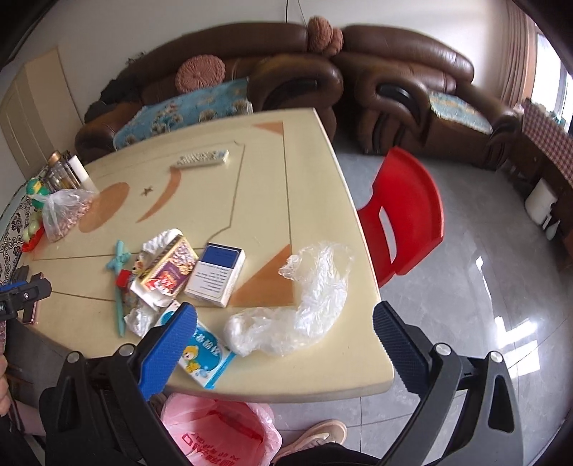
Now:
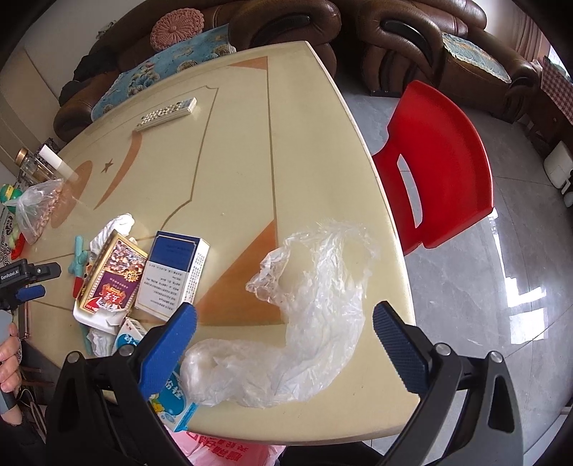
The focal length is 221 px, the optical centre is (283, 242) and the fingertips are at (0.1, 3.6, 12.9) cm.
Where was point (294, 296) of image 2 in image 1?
[305, 279]
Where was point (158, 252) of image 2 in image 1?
[208, 255]
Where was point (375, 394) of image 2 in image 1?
[359, 354]
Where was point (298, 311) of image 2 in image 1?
[307, 287]
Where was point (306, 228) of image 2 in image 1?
[312, 245]
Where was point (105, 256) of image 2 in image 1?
[171, 250]
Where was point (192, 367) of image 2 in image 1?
[236, 324]
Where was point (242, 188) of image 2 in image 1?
[268, 222]
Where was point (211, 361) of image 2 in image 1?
[248, 321]
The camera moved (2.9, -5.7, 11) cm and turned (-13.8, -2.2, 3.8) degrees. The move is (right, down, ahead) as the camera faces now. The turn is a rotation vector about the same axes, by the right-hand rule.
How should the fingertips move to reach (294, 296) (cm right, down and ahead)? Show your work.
Match in image 1: (305, 279)
Lens distortion: small
Without the rotation = (305, 279) rotated by (13.8, 2.2, -3.8) degrees = (314, 224)
Parallax in y = 224 − 296 = -72 px
Pixels from centre = 224 − 242 = -18 px
Depth = (focal length × move down − pixels from centre × move ahead) / parallax = (221 × (-5.7) − (-18) × 11) / (-72) = (-1259.7 − (-198)) / (-72) = -1061.7 / (-72) = 14.7 cm
Right of the camera = (x − centre x) × depth / focal length = (294 − 283) × 14.7 / 221 = 0.7 cm
Down from the camera = (y − centre y) × depth / focal length = (296 − 242) × 14.7 / 221 = 3.6 cm
Offset = (right, down, depth) − fingertips = (0.7, 3.6, 14.7) − (0.1, 3.6, 12.9) = (0.6, 0.0, 1.8) cm
Between the fingers? no
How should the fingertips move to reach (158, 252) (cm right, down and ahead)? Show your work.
Match in image 1: (208, 255)
Lens distortion: too large to triangulate
Estimated depth ≈ 19.6 cm
Right of the camera ≈ -12.6 cm
Down from the camera ≈ 1.0 cm
Offset = (right, down, depth) − fingertips = (-12.6, 1.0, 19.6) − (0.1, 3.6, 12.9) = (-12.7, -2.6, 6.7) cm
Between the fingers? no
